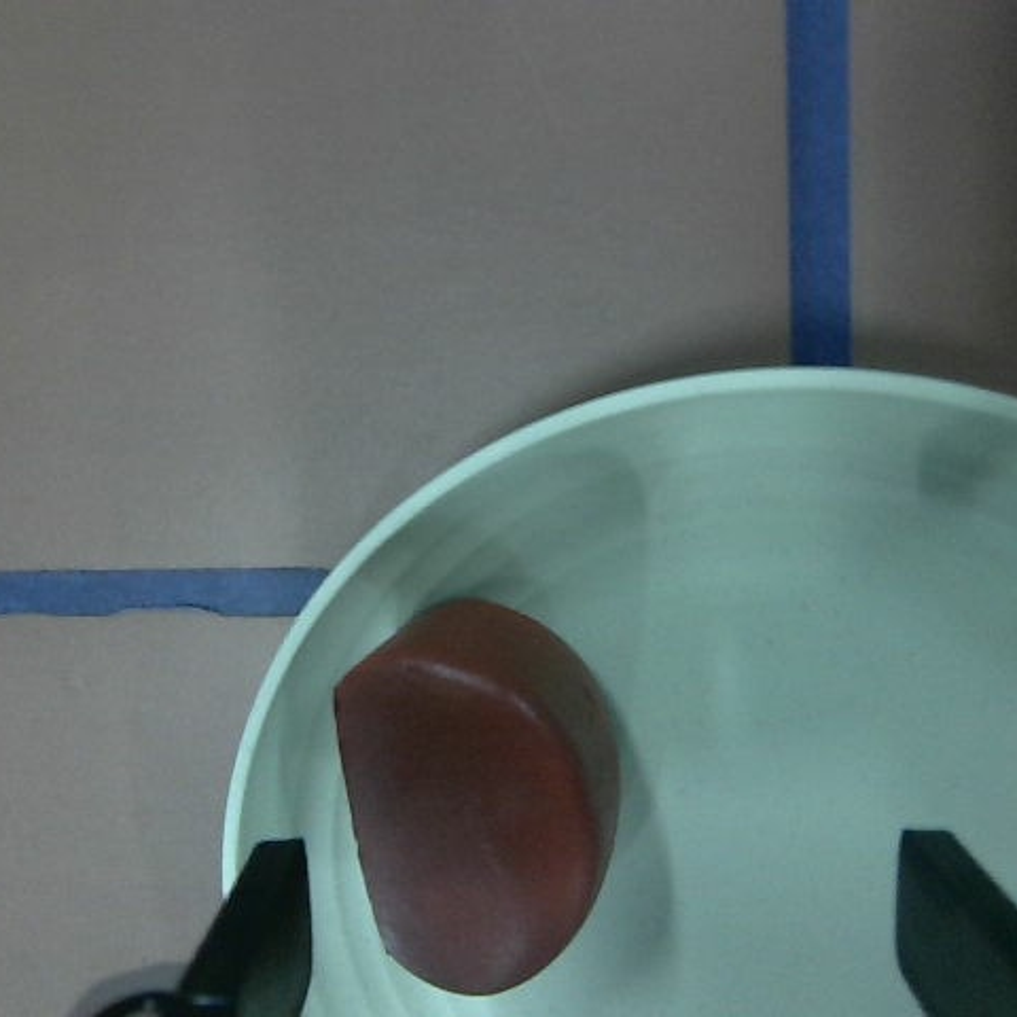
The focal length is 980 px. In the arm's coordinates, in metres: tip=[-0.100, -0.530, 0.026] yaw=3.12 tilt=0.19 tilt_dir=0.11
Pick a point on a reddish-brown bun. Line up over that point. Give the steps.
Reddish-brown bun: at (473, 816)
Going straight down, the gripper lands at: (596, 864)
Offset right in the picture ≈ -0.018 m
Offset up in the picture ≈ 0.011 m
Picture right, in the arm's axes = (cos(yaw), sin(yaw)) = (cos(3.12), sin(3.12)) = (-1.000, 0.022)
Picture up, in the arm's axes = (-sin(yaw), cos(yaw)) = (-0.022, -1.000)
Move = offset right × picture right + offset up × picture up = -0.018 × (-1.000, 0.022) + 0.011 × (-0.022, -1.000) = (0.018, -0.011) m
Goal = tip + move = (-0.100, -0.530) + (0.018, -0.011) = (-0.082, -0.541) m
Distance to move = √(0.018² + (-0.011)²) = 0.021 m
Already lined up (within 0.02 m)? 0.021 ≥ 0.02, so no
